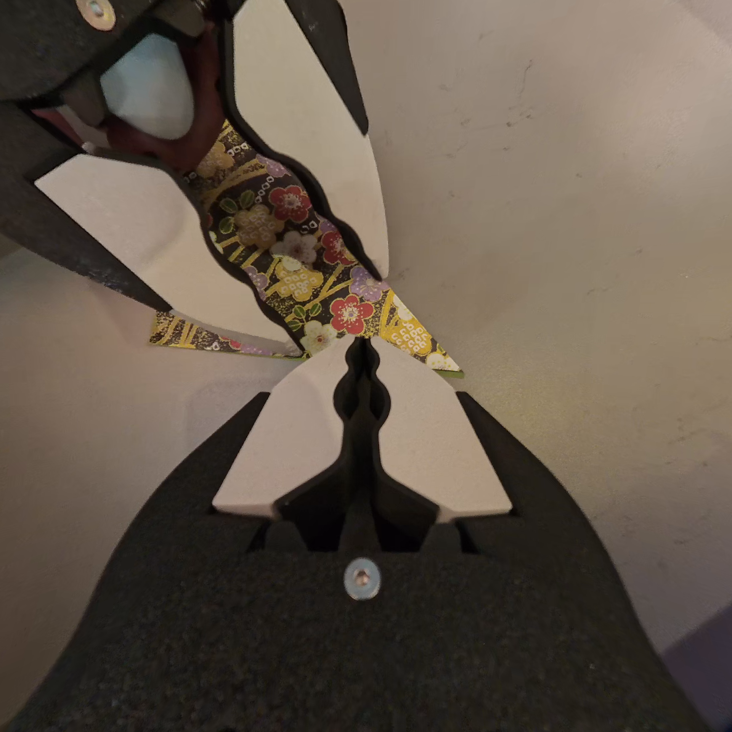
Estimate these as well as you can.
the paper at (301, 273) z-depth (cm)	15
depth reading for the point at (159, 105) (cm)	9
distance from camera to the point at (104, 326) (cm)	16
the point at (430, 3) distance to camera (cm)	17
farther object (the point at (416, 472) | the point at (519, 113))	point at (519, 113)
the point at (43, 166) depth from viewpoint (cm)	7
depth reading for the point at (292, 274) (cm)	15
